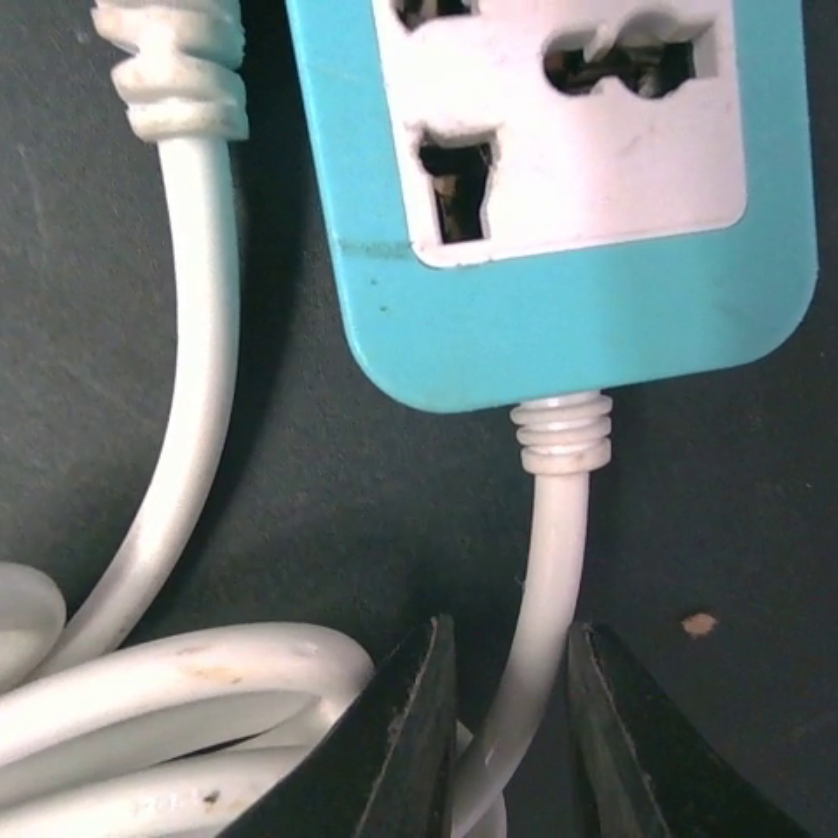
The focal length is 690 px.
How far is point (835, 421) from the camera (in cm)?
10.7
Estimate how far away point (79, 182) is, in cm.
8.7
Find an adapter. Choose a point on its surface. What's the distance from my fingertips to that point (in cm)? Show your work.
Where the fingertips would meet: at (512, 659), depth ≈ 9.6 cm
Adapter: at (566, 184), depth ≈ 6.6 cm
Forward = object depth − fingertip depth = 6.6 − 9.6 = -3.0 cm
Right of the fingertips ≈ 0.4 cm
Down from the fingertips ≈ -5.6 cm
Total distance = √(forward² + right² + down²) = √((-3.0)² + 0.4² + (-5.6)²) = 6.4 cm
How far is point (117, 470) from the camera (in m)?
0.094
